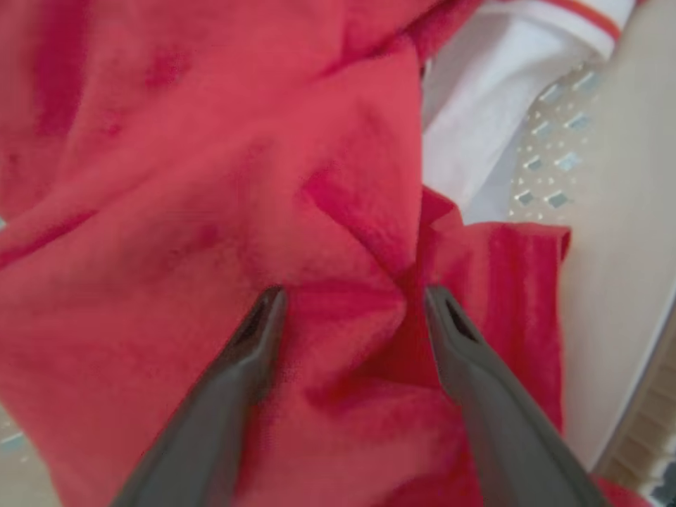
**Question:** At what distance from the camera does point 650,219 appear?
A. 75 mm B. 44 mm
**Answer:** A

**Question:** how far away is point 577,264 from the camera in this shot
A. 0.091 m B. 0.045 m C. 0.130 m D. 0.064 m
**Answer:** A

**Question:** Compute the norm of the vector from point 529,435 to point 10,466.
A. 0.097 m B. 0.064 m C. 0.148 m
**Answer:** C

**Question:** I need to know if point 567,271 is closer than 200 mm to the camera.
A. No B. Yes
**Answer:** B

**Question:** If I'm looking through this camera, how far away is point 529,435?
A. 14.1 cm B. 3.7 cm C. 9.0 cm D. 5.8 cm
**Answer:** D

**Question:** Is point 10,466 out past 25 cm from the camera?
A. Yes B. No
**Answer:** B

